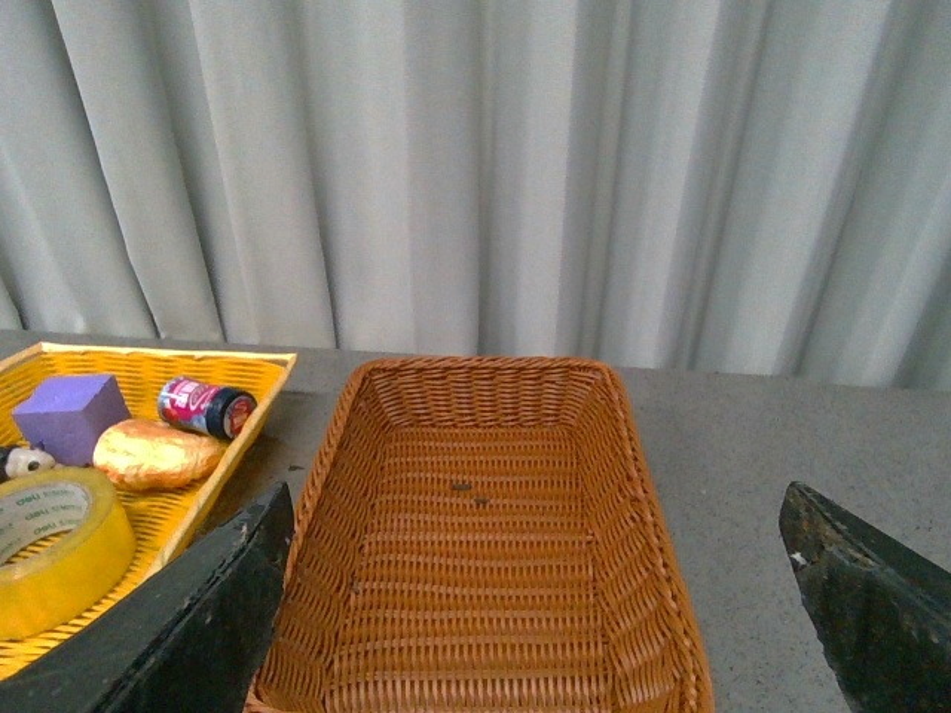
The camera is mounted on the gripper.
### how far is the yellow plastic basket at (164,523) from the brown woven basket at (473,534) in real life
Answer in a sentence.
A straight line from the brown woven basket at (473,534) to the yellow plastic basket at (164,523) would be 245 mm long.

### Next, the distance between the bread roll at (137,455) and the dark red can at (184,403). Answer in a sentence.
The distance separating the bread roll at (137,455) and the dark red can at (184,403) is roughly 75 mm.

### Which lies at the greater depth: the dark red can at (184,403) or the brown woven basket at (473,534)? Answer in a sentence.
Of the pair the dark red can at (184,403) and the brown woven basket at (473,534), the one farther out is the dark red can.

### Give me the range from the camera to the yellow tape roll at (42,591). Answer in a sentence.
Looking through the camera, the yellow tape roll at (42,591) is about 373 mm away.

